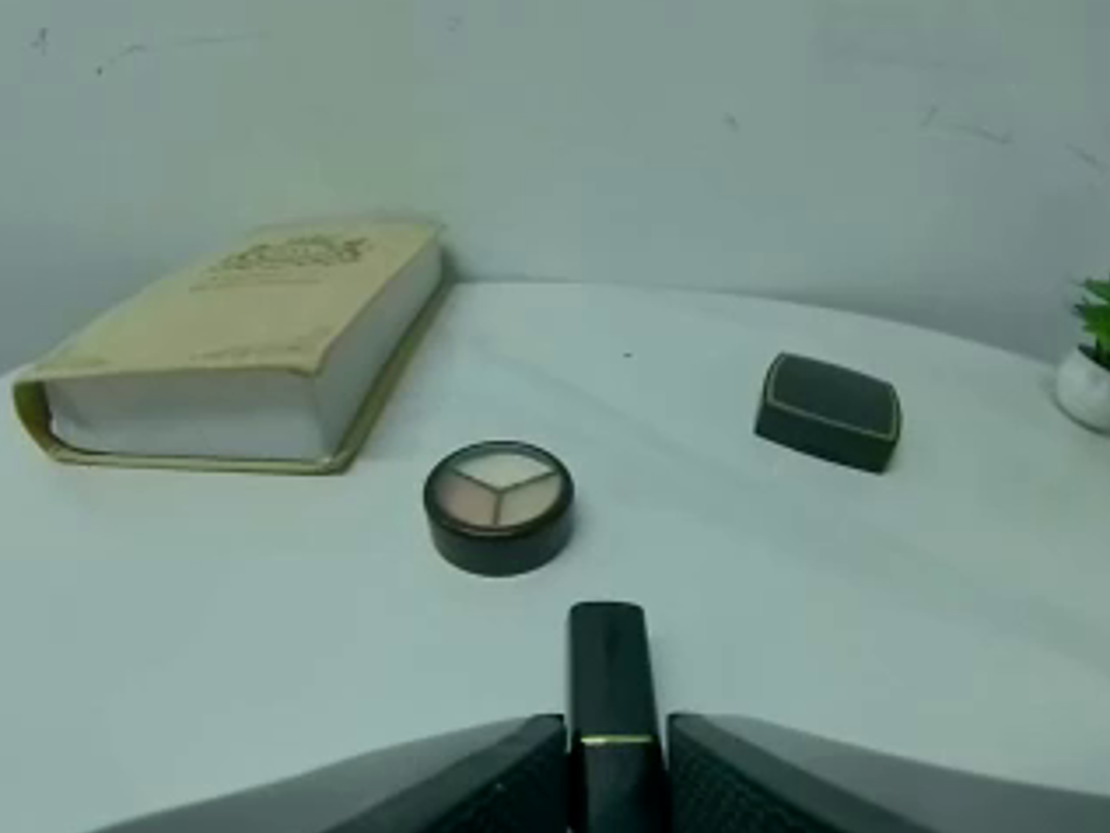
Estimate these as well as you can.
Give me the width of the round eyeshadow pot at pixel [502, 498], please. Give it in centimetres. 4.7 centimetres
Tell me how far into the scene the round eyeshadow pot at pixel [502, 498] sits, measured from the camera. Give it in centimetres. 16.8 centimetres
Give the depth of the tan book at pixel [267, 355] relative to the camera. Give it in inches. 6.6 inches
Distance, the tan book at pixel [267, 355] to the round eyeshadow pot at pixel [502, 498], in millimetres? 103 millimetres
